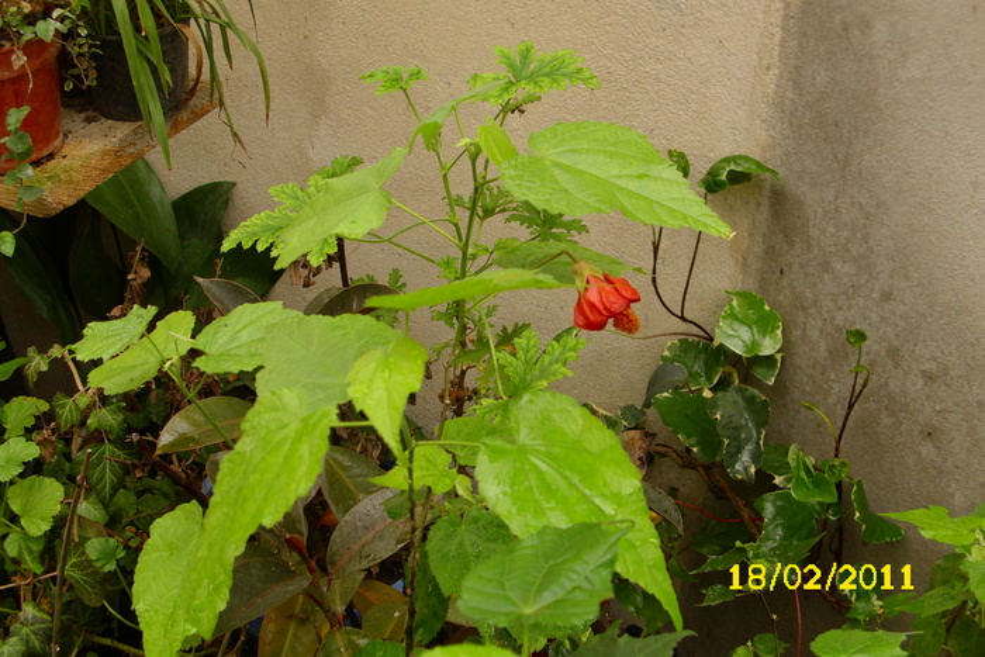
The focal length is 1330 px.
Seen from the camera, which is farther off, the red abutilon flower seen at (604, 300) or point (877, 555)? Point (877, 555).
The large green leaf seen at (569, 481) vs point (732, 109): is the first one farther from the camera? No.
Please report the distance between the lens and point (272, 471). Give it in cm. 64.0 cm.
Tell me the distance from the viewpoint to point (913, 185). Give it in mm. 994 mm.
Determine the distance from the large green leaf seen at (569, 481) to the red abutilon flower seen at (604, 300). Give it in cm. 11.7 cm.
